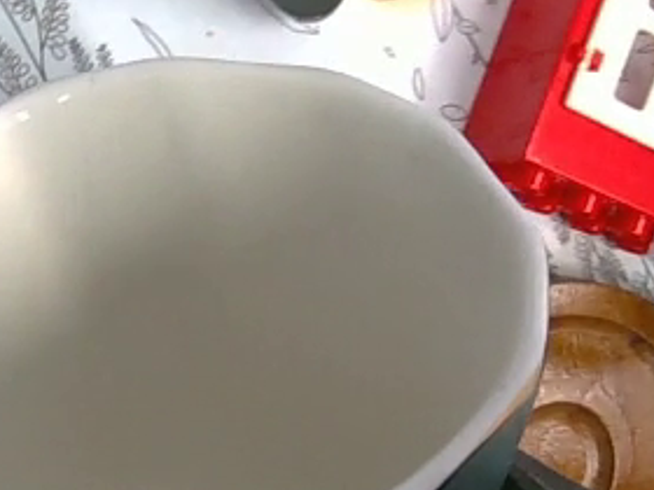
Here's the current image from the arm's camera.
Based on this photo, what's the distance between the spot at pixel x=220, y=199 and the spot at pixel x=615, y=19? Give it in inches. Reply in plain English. As the crow flies, the spot at pixel x=220, y=199 to the spot at pixel x=615, y=19 is 4.7 in.
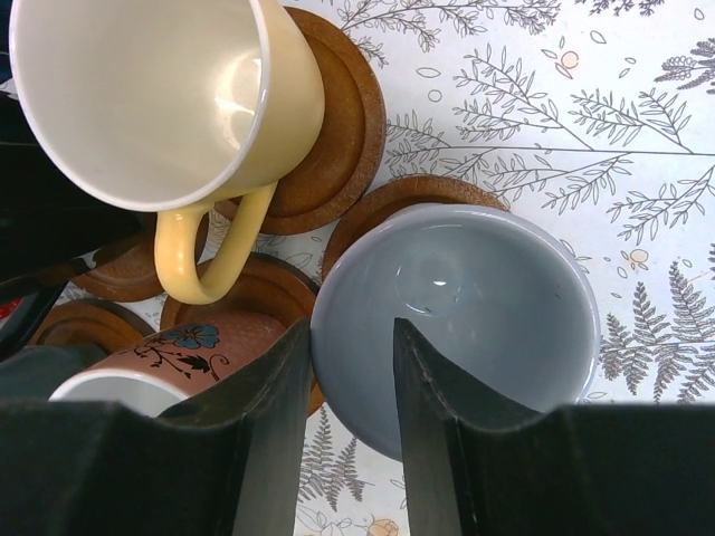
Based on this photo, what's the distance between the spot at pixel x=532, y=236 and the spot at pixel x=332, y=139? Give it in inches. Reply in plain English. As the crow flies, the spot at pixel x=532, y=236 to the spot at pixel x=332, y=139 is 4.8 in.
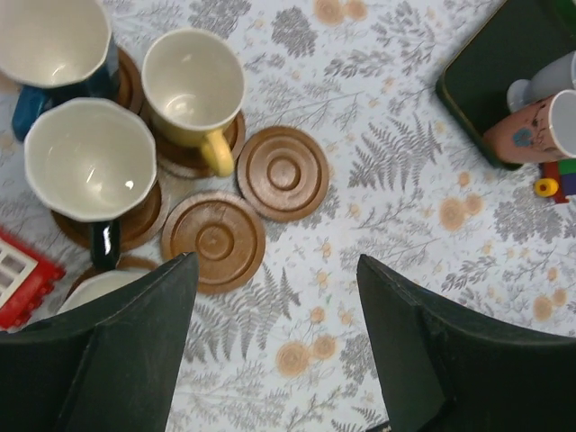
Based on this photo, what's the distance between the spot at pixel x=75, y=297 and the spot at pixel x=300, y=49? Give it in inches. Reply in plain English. As the crow flies, the spot at pixel x=75, y=297 to the spot at pixel x=300, y=49 is 14.1 in.
